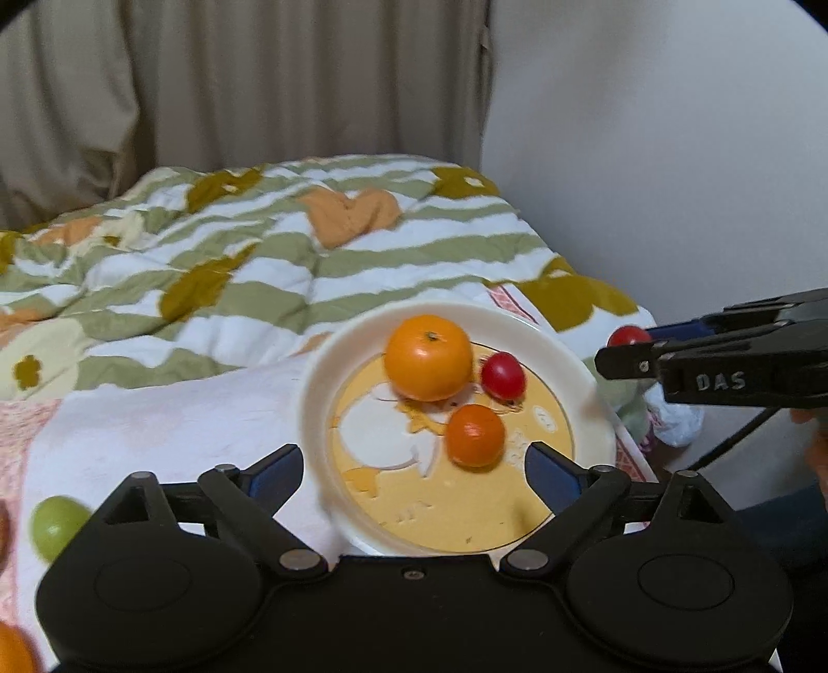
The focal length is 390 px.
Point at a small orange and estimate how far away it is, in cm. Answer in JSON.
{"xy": [427, 358], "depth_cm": 23.6}
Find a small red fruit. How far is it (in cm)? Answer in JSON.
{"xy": [501, 375], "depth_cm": 25.8}
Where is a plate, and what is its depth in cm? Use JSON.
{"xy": [415, 503], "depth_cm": 21.5}
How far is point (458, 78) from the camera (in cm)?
103.7
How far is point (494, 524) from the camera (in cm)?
20.9
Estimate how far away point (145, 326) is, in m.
0.537
